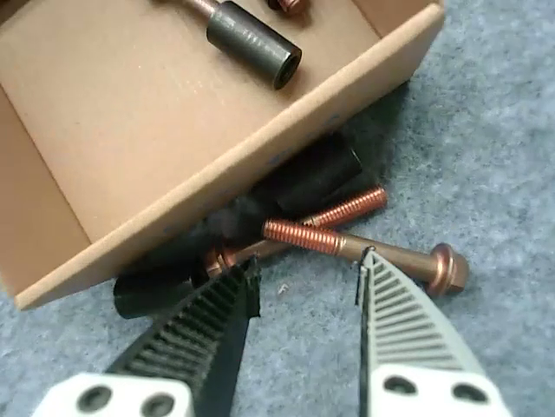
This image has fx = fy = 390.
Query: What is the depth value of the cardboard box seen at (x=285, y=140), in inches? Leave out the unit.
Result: 4.7
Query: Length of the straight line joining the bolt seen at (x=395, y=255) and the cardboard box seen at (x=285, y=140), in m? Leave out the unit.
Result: 0.060
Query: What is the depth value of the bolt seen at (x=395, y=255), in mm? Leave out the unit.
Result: 141
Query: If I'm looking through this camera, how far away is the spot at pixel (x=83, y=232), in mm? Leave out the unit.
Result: 168
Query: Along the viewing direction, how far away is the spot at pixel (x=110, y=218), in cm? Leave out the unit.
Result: 16.7
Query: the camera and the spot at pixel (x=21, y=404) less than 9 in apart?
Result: yes
